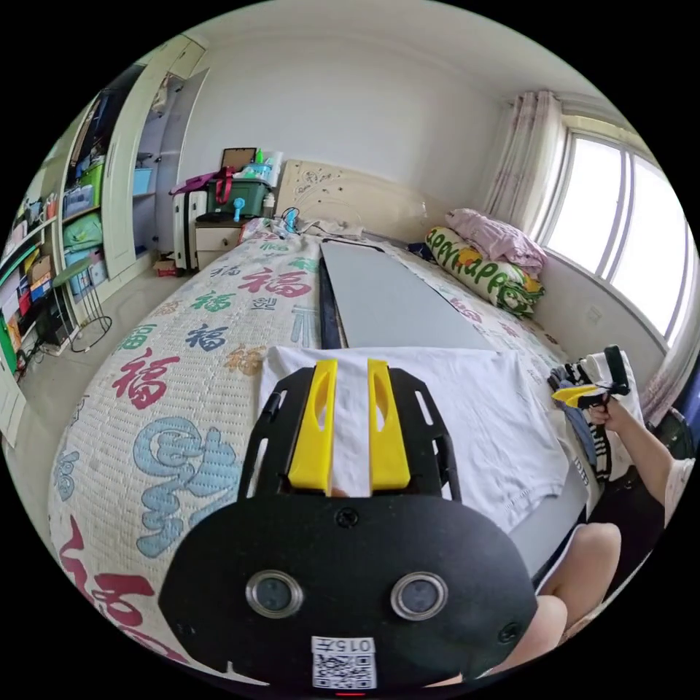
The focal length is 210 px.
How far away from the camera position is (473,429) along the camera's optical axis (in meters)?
0.413

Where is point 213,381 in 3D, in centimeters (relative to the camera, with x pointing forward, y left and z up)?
(38.7, 30.3, -5.1)

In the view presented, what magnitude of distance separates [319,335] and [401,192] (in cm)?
291.8

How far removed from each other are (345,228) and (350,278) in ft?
5.340

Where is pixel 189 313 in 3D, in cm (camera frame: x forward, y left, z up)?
(54.2, 53.7, 14.8)

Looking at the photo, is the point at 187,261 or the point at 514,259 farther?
the point at 187,261

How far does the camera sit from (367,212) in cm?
239.4

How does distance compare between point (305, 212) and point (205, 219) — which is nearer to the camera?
point (205, 219)

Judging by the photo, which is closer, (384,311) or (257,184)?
(384,311)

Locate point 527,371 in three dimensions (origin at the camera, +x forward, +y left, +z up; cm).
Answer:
(77.8, -84.0, -6.4)

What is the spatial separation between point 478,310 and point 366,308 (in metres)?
1.004

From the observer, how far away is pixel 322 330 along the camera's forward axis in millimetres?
595

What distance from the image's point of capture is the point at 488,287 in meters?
1.594

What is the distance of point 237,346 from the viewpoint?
478 millimetres

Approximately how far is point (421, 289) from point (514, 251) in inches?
50.23

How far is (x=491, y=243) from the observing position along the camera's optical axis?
60.13 inches

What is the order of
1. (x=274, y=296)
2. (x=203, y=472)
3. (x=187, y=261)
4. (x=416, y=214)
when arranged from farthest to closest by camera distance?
1. (x=416, y=214)
2. (x=187, y=261)
3. (x=274, y=296)
4. (x=203, y=472)

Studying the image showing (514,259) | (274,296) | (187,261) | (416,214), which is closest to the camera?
(274,296)

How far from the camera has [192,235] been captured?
5.722 ft

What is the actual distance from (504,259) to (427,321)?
5.102 feet

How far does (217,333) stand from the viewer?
1.647 feet

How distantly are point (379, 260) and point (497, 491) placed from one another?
5.252ft

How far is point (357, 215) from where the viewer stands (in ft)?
7.866
